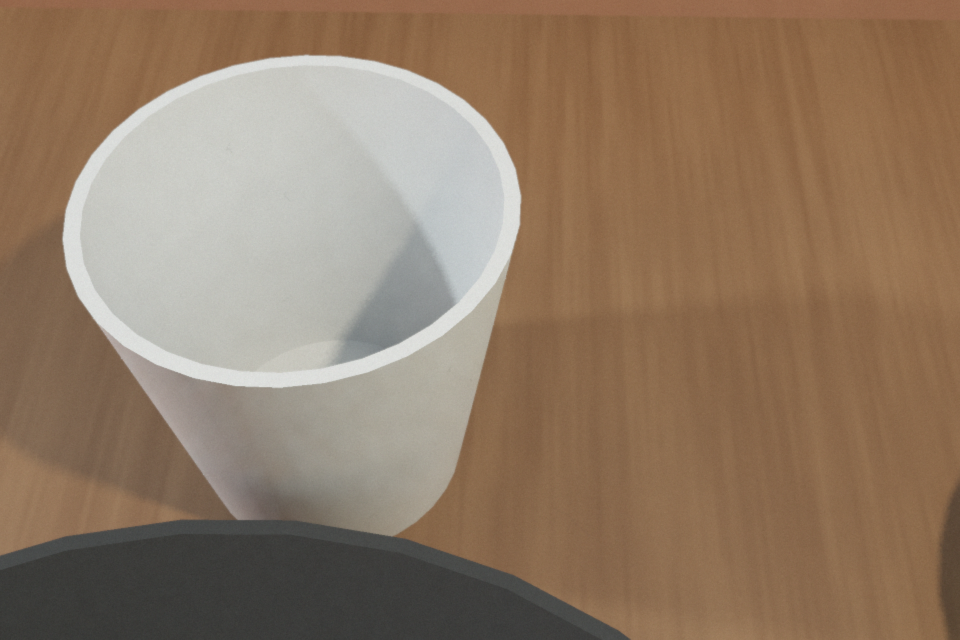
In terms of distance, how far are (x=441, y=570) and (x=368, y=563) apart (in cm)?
1.4

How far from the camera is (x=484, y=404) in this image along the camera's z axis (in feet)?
1.002

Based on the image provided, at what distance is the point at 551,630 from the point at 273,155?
118 millimetres

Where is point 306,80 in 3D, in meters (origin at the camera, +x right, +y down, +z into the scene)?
(-0.036, -0.050, 0.264)

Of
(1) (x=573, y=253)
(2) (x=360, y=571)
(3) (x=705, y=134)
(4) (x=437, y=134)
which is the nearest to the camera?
(2) (x=360, y=571)

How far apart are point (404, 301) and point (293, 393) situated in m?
0.087

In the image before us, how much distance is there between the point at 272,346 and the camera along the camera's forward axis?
30.7cm

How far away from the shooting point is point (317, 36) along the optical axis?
39.2 centimetres

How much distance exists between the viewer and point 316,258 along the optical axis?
0.969ft

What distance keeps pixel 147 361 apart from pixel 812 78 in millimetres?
238

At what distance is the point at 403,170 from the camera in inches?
10.75

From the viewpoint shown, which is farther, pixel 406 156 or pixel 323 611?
pixel 406 156

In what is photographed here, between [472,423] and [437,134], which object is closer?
[437,134]

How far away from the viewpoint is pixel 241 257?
28.7cm

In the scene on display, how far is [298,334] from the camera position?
0.309 m

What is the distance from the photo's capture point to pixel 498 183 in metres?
0.243

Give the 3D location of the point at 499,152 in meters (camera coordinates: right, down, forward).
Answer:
(0.004, -0.032, 0.245)
